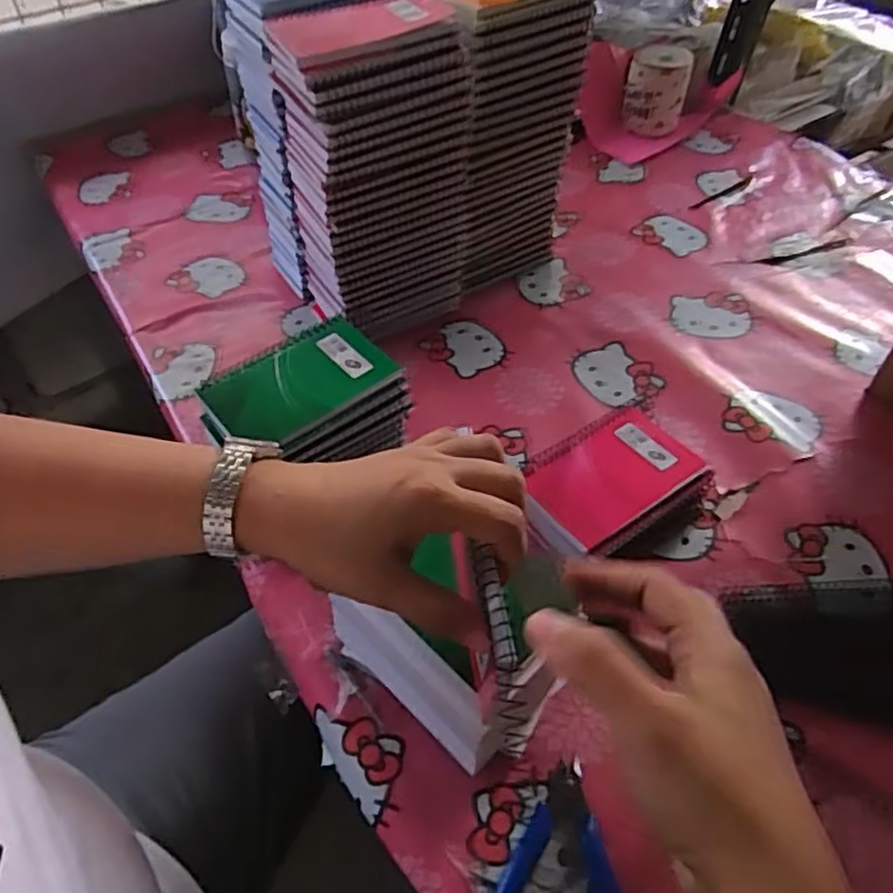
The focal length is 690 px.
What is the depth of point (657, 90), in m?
0.910
